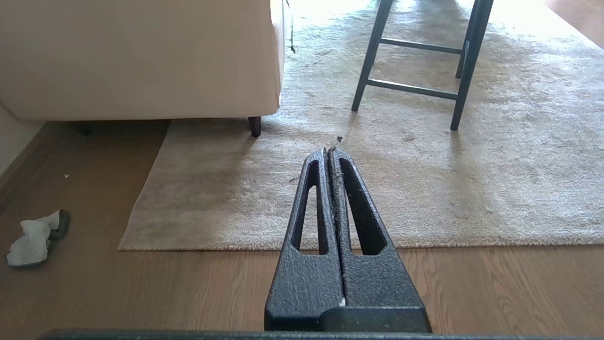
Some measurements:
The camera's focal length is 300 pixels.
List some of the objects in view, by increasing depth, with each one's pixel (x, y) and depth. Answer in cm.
white cloth: [31, 248], 79.6 cm
beige sofa: [60, 60], 81.6 cm
dark metal stool: [478, 22], 87.8 cm
beige rug: [524, 165], 99.9 cm

